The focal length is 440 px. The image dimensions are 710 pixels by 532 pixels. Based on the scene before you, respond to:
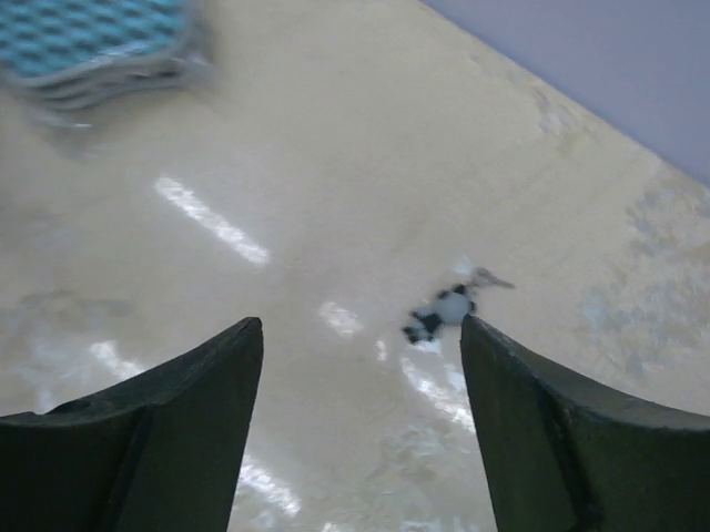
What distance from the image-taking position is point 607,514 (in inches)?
2.51

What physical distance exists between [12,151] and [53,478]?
426 mm

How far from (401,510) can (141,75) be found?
39.8 centimetres

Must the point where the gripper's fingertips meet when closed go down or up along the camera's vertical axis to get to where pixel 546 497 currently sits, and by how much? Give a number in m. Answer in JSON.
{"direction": "down", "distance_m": 0.023}

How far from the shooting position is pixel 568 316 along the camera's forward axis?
34.9 cm

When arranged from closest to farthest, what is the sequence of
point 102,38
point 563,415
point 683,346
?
point 563,415 < point 102,38 < point 683,346

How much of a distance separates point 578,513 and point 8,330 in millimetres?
417

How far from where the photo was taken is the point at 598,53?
0.333 m

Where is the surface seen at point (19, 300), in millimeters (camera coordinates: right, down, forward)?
(-276, 23, 345)

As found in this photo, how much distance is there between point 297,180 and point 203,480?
0.970 feet

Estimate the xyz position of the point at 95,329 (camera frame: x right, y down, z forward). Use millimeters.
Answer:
(-212, 45, 342)

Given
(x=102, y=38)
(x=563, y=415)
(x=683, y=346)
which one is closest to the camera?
(x=563, y=415)

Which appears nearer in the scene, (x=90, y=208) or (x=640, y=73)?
(x=640, y=73)

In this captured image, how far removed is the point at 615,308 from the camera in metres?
0.351

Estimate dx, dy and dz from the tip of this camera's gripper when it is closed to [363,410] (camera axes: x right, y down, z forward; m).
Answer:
(0.001, 0.088, 0.185)

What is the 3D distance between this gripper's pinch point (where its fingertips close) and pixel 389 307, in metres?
0.200

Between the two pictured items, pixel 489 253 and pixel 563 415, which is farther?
pixel 489 253

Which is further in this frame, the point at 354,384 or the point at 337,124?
the point at 337,124

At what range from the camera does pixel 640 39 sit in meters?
0.303

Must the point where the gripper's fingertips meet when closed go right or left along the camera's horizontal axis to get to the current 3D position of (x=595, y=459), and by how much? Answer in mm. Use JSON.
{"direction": "right", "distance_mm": 35}

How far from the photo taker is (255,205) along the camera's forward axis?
36.1 cm

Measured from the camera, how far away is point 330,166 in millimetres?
367

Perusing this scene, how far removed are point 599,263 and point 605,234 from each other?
0.025 metres

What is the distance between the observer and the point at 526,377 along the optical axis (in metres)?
0.091

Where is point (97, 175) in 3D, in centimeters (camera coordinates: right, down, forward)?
(-22.4, -8.2, 36.3)

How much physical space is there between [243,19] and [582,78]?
300 millimetres

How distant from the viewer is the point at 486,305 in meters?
0.350
